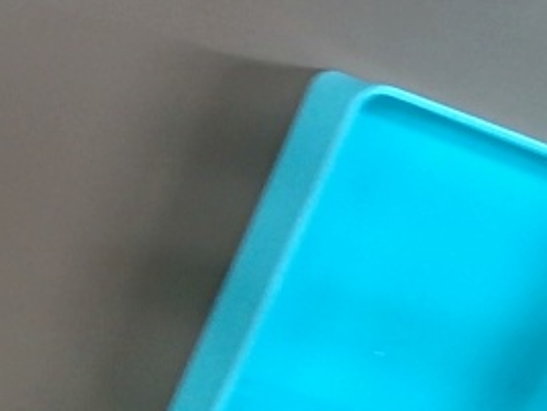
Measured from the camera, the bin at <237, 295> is 18 inches away.
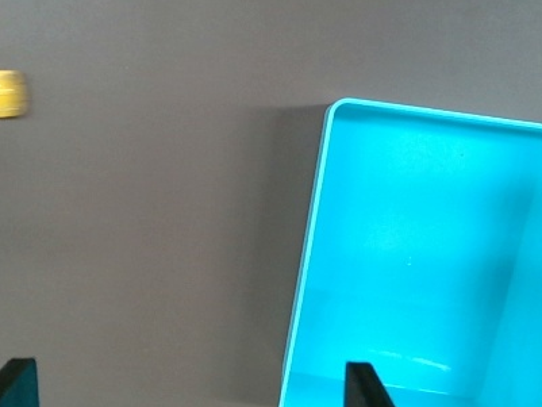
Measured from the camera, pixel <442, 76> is 20 inches away.
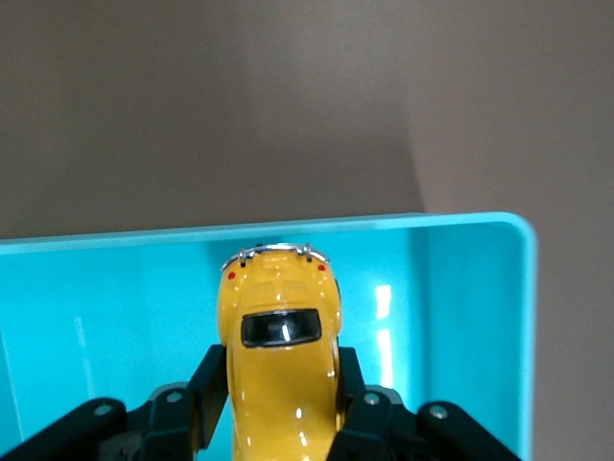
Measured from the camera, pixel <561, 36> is 9 inches away.
